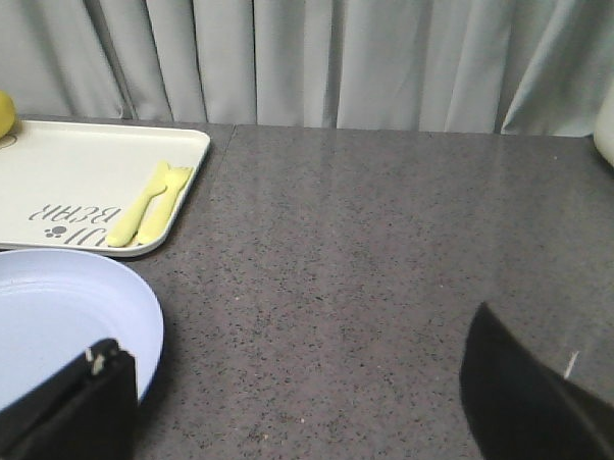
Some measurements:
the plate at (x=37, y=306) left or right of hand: left
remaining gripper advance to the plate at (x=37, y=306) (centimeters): 25
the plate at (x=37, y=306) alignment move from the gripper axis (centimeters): 20 to the left, then 12 down
